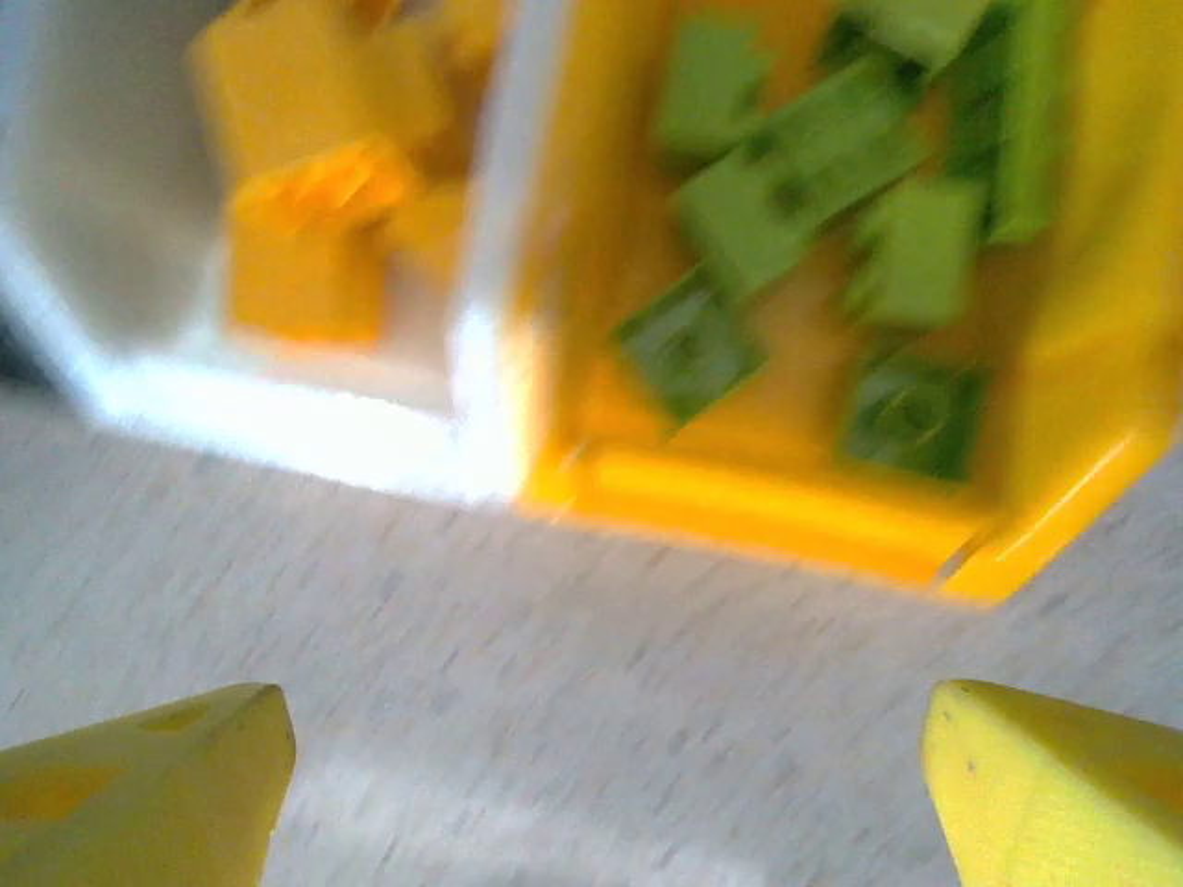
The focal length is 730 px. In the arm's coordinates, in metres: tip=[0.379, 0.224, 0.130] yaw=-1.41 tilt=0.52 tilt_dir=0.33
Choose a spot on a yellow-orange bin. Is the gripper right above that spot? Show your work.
Yellow-orange bin: at (777, 499)
Going straight down, the gripper lands at: (643, 590)
Error right in the image ≈ 0.033 m
Error up in the image ≈ 0.026 m
Image right, in the arm's axes = (cos(yaw), sin(yaw)) = (cos(-1.41), sin(-1.41)) = (0.160, -0.987)
Image up, in the arm's axes = (-sin(yaw), cos(yaw)) = (0.987, 0.160)
Move = error right × image right + error up × image up = 0.033 × (0.160, -0.987) + 0.026 × (0.987, 0.160) = (0.031, -0.028) m
Goal = tip + move = (0.379, 0.224) + (0.031, -0.028) = (0.410, 0.196) m
Distance to move = √(0.031² + (-0.028)²) = 0.042 m
Lined up (within 0.02 m)? 0.042 ≥ 0.02, so no
